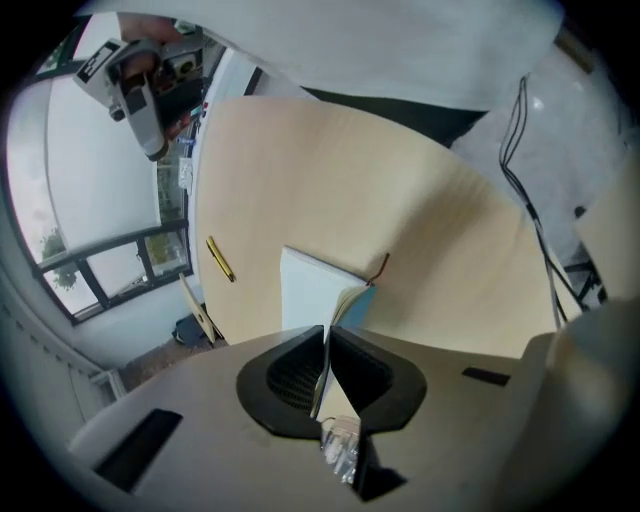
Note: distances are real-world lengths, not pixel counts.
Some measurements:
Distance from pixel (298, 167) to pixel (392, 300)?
Around 8.8 inches.

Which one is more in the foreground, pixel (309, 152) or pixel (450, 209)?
Pixel (450, 209).

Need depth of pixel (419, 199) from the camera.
Around 5.1 inches.

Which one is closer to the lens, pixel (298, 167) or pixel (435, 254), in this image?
Pixel (435, 254).

